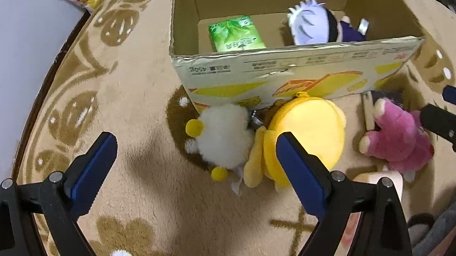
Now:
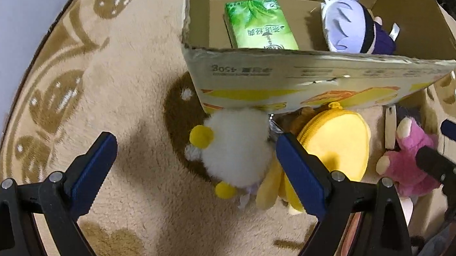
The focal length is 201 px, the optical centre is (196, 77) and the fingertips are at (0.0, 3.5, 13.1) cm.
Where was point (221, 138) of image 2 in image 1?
[209, 127]
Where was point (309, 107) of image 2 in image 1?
[282, 99]
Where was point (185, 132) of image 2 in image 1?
[184, 130]
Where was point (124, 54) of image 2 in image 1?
[131, 74]
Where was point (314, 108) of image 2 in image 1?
[286, 100]
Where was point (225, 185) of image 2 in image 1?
[219, 169]
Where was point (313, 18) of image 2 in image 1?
[286, 27]
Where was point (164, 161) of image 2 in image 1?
[168, 156]
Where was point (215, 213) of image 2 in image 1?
[214, 198]
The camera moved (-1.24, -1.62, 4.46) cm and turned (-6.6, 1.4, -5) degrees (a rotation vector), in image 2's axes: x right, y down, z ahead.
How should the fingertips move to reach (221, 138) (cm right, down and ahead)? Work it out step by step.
Same point in image 1: (209, 127)
Lens distortion: small
With the camera's turn undone = (209, 127) rotated by (6.6, -1.4, 5) degrees = (201, 104)
Shift in y = 104 - 138 = -34 px
Pixels from centre = 104 - 77 = 27 px
Depth = (focal length * move down - pixels from centre * move ahead) / shift = (201 * (-1.62) - 27 * 4.46) / (-34) = (-325.62 - 120.42) / (-34) = -446.04 / (-34) = 13.1 cm
Right of the camera = (x - centre x) * depth / focal length = (221 - 196) * 13.1 / 201 = 1.6 cm
Down from the camera = (y - centre y) * depth / focal length = (138 - 77) * 13.1 / 201 = 4.0 cm
Offset = (right, down, depth) - fingertips = (1.6, 4.0, 13.1) - (0.0, 3.5, 13.1) = (1.6, 0.5, 0.0) cm
Is that point where the fingertips would close? yes
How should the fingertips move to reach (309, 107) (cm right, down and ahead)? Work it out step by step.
Same point in image 1: (282, 99)
Lens distortion: too large to triangulate
Estimated depth ~ 14.0 cm
Right of the camera ~ 8.9 cm
Down from the camera ~ 2.4 cm
Offset = (right, down, depth) - fingertips = (8.9, 2.4, 14.0) - (0.0, 3.5, 13.1) = (8.9, -1.1, 0.9) cm
Is that point where the fingertips would close? no
